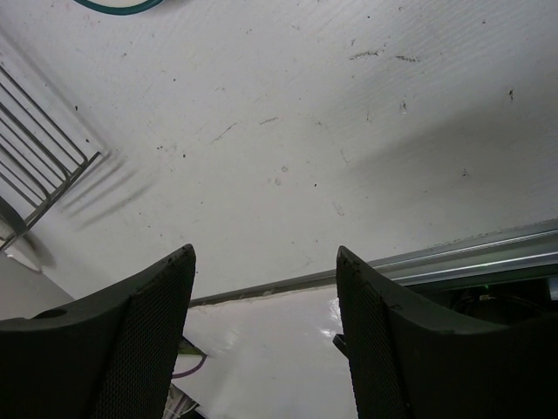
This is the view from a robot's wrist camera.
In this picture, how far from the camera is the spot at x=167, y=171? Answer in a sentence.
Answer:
The spot at x=167, y=171 sits about 329mm away.
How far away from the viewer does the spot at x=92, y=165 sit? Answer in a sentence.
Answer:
I'd say 381mm.
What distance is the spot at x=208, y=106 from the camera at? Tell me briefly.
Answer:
256mm.
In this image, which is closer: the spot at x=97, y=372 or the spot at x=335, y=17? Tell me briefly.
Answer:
The spot at x=97, y=372.
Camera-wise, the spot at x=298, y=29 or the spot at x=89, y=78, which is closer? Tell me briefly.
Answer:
Should be the spot at x=298, y=29.
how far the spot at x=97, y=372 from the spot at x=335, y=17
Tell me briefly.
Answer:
Approximately 189mm.
